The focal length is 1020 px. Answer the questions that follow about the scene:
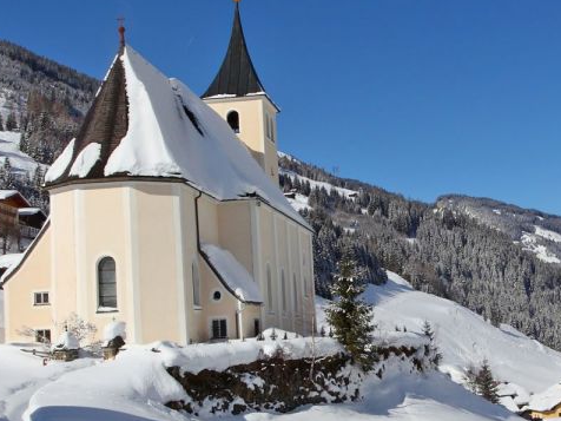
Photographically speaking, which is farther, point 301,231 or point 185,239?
point 301,231

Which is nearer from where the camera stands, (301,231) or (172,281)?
(172,281)

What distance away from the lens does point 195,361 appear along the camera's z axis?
26027mm

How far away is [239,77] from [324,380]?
1031 inches

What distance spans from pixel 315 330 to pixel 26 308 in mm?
11055

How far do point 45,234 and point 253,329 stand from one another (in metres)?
8.07

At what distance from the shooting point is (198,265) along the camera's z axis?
3543 cm

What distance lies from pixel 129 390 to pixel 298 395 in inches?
312

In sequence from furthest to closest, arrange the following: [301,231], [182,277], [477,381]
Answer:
1. [477,381]
2. [301,231]
3. [182,277]

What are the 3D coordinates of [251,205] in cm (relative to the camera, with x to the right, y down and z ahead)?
(-106, -18, 3949)

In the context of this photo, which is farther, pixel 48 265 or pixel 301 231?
pixel 301 231

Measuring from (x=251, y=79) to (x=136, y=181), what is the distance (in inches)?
852

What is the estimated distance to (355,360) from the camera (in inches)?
1345

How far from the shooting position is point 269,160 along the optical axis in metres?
55.0

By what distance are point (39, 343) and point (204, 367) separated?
10.9m

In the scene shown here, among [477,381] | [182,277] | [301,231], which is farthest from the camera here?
[477,381]

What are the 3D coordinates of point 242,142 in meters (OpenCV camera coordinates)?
(-1.90, -3.50, 53.06)

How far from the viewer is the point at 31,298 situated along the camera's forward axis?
3736 centimetres

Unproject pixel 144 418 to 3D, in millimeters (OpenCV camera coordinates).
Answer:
(-2712, 4207, 21382)

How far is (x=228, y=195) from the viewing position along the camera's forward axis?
39.0 metres

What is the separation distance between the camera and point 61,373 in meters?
27.7

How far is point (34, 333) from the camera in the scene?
36.5m

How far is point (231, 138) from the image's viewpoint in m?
46.6
